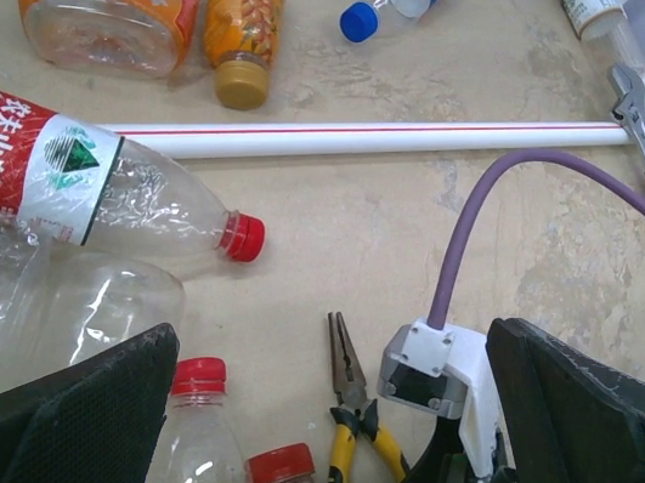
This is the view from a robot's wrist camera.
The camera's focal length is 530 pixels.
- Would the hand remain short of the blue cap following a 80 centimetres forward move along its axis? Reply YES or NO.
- NO.
